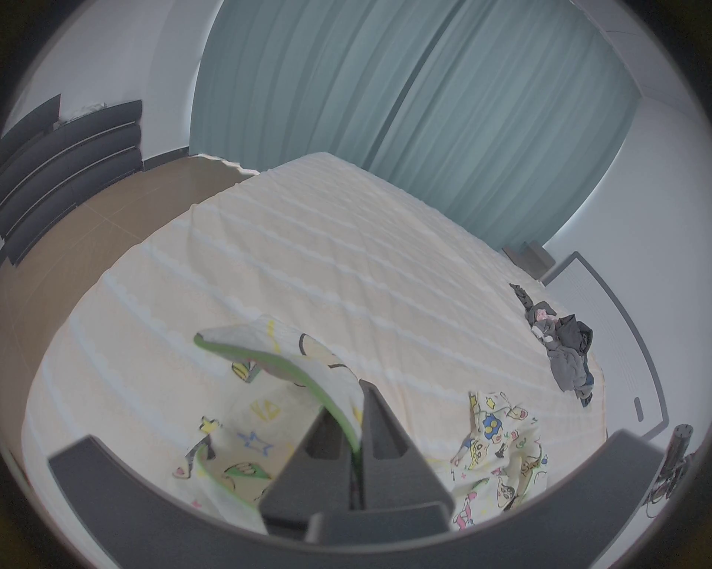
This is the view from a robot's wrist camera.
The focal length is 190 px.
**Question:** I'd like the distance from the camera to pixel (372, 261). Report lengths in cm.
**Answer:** 39.4

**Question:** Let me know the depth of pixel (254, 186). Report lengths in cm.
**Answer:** 41.9

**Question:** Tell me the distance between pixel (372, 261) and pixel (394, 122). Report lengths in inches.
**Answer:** 43.5

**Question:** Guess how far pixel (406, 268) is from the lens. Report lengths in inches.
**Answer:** 17.1

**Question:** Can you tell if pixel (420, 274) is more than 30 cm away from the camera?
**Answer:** Yes

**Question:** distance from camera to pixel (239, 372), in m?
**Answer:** 0.167

